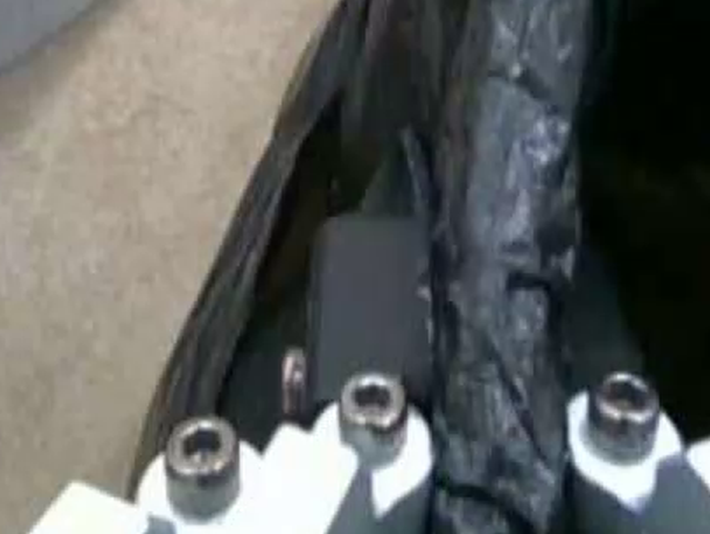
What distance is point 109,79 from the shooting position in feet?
2.003

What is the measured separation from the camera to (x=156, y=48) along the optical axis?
0.634 metres

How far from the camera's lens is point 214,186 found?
1.932ft

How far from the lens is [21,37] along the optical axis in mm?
586

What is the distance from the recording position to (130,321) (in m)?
0.530

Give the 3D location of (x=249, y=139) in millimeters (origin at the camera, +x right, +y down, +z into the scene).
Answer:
(-75, -69, 612)

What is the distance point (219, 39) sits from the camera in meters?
0.651

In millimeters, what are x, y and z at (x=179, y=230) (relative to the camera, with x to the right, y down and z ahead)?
(-116, -19, 568)

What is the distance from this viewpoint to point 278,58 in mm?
652

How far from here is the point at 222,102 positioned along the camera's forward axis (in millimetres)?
625

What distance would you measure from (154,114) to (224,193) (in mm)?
72

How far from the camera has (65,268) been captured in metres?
0.537

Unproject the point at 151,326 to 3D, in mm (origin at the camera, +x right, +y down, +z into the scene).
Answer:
(-125, 27, 532)
